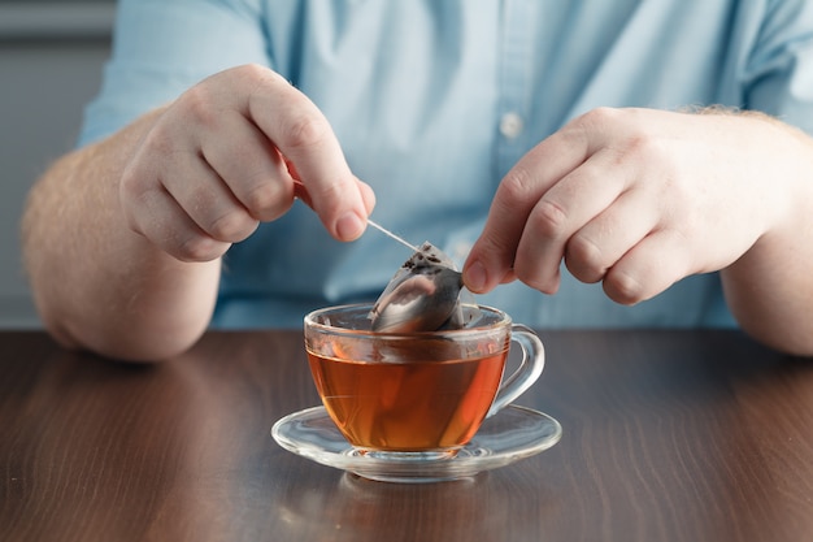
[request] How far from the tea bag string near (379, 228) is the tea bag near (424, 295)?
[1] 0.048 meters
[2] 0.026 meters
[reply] 1
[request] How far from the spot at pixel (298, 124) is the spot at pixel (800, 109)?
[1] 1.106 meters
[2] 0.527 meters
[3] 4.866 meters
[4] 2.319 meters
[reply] 2
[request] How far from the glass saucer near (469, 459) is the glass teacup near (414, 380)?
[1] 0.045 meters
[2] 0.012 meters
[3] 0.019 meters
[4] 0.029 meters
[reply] 1
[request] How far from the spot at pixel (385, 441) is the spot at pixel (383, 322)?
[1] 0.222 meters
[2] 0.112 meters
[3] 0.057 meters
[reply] 3
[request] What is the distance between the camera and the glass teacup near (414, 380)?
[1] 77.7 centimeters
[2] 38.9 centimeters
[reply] 1
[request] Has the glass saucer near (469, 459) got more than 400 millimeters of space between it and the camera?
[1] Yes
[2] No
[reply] 1
